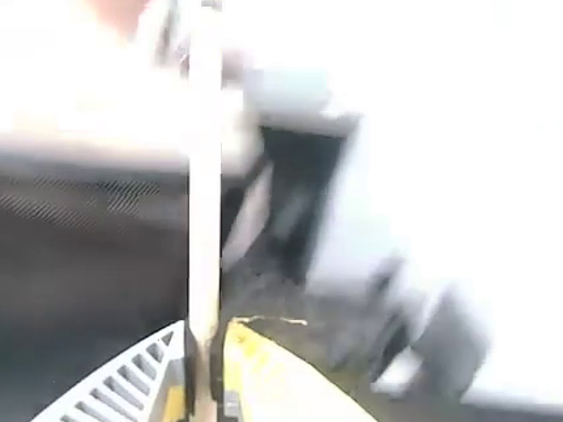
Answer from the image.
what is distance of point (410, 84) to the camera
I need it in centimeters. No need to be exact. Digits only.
191

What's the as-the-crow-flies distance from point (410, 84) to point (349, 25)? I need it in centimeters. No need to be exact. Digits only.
27

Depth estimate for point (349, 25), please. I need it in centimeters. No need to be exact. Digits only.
192

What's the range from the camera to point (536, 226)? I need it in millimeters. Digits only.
1327

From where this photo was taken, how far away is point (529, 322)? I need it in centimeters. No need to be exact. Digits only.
129

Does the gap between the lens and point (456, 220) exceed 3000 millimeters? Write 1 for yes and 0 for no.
0

